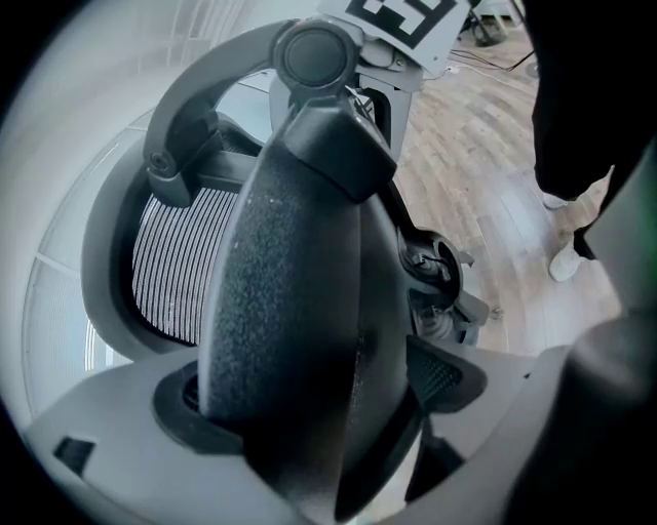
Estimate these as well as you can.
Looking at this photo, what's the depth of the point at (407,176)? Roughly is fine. 48 inches.
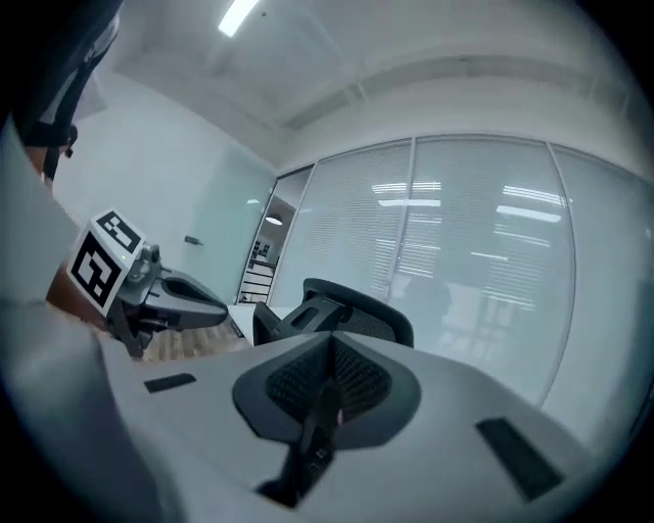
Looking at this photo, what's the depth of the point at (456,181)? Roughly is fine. 28 inches.
